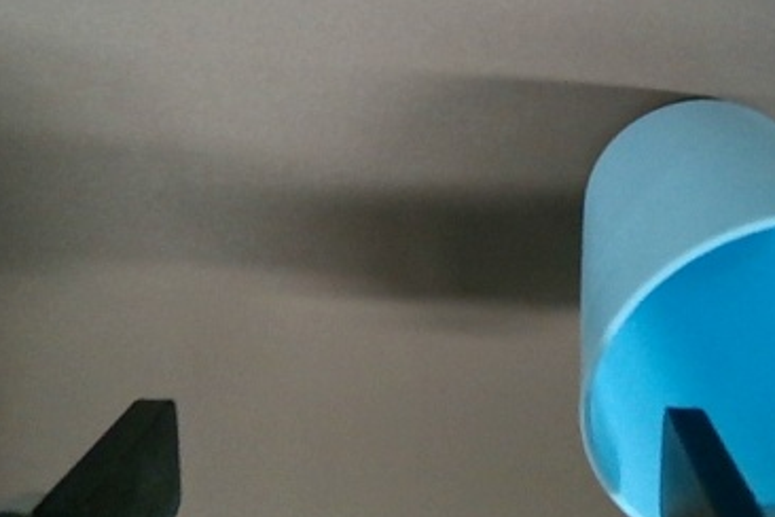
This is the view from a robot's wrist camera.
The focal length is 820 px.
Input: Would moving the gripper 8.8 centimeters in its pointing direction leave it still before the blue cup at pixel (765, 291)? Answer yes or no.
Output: no
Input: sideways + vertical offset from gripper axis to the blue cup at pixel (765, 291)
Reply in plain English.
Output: To center the blue cup at pixel (765, 291) on the tool axis, the gripper moves 8.4 centimeters right and 2.0 centimeters up.
